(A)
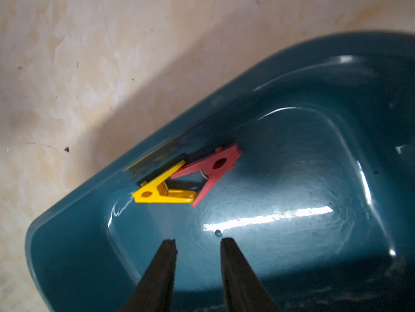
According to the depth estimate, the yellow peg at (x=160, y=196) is 14 centimeters from the camera.
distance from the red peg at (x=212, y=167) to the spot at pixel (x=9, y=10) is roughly 24 centimeters
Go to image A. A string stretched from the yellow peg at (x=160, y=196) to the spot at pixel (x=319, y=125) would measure 12 centimeters.
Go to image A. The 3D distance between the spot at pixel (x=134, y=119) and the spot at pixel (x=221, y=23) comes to 9 centimeters.
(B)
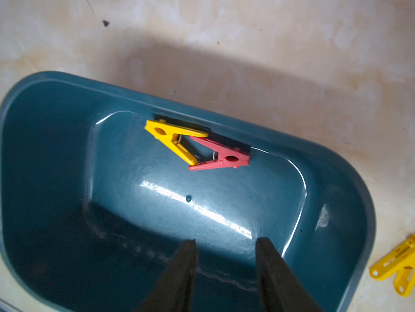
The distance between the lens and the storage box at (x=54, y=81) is 12 centimeters.
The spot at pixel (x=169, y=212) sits 19 centimeters from the camera.
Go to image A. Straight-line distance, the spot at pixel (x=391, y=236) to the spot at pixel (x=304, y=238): 5 centimeters.
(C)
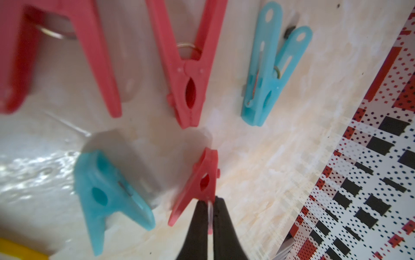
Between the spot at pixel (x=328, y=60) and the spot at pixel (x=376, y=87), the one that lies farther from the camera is the spot at pixel (x=376, y=87).
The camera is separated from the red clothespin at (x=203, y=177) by 9 centimeters.
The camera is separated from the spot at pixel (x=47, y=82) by 5 centimeters.
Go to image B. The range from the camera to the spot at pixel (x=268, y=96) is 15 centimeters.
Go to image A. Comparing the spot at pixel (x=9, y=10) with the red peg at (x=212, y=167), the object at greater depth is the spot at pixel (x=9, y=10).
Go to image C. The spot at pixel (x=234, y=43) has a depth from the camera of 7 centimeters.
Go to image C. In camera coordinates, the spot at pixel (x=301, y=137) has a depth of 14 centimeters.
